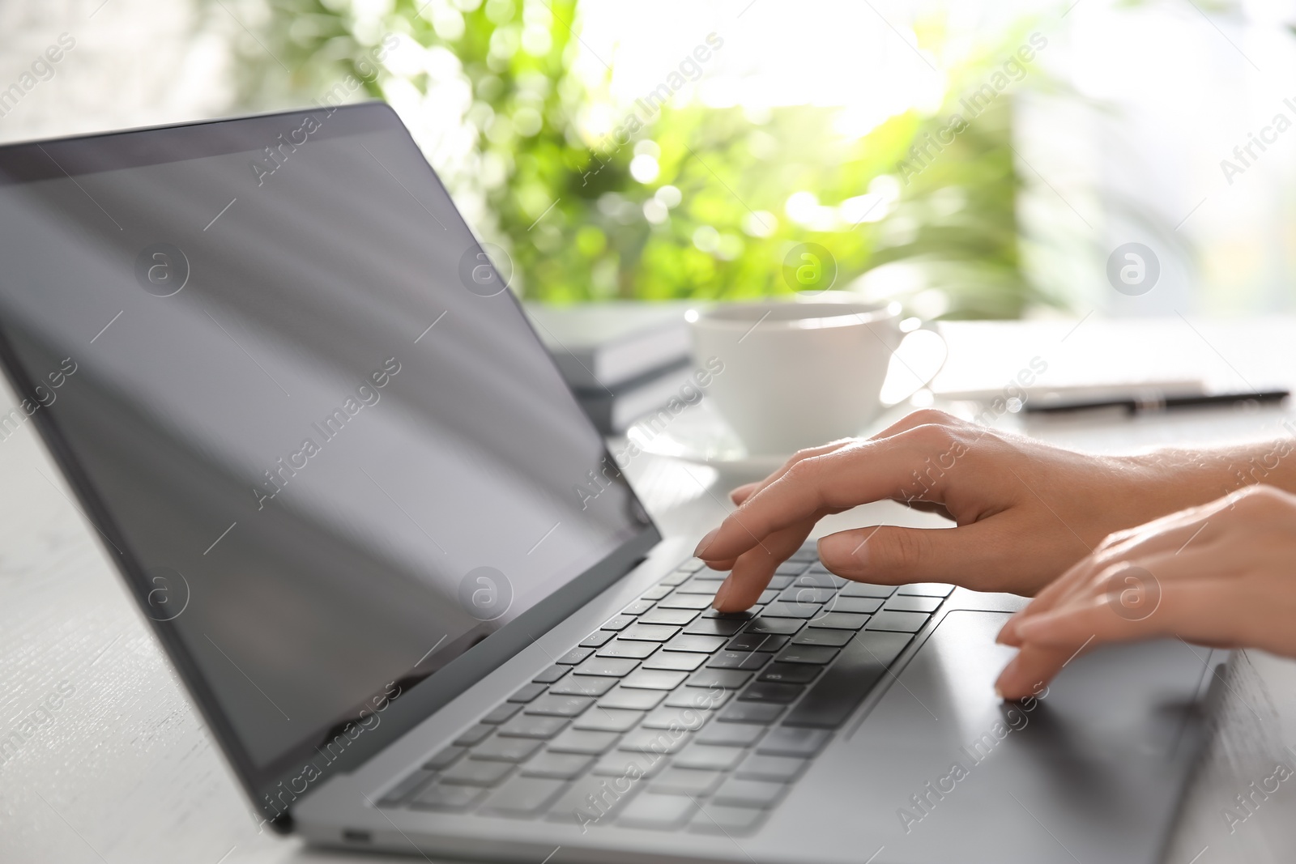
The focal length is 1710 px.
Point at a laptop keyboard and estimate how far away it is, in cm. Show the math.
Pixel: (682, 706)
Opposite edges: (379, 803), (950, 589)
Apparent size = √((950 - 379)² + (803 - 589)²) = 610 px
Actual size ≈ 20.0 cm
Depth = focal length × actual size / apparent size = 1710 × 20.0 / 610 = 56.1 cm
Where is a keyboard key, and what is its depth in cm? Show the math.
Pixel: (848, 679)
Opposite edges: (794, 725), (902, 613)
Apparent size = √((902 - 794)² + (725 - 613)²) = 156 px
Actual size ≈ 5.3 cm
Depth = focal length × actual size / apparent size = 1710 × 5.3 / 156 = 58.1 cm
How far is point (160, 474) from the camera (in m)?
0.561
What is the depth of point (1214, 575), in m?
0.548
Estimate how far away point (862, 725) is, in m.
0.545
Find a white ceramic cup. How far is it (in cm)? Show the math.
Pixel: (799, 368)
Opposite edges: (695, 358), (933, 373)
Apparent size = √((933 - 695)² + (373 - 358)²) = 238 px
Actual size ≈ 12.0 cm
Depth = focal length × actual size / apparent size = 1710 × 12.0 / 238 = 86.2 cm
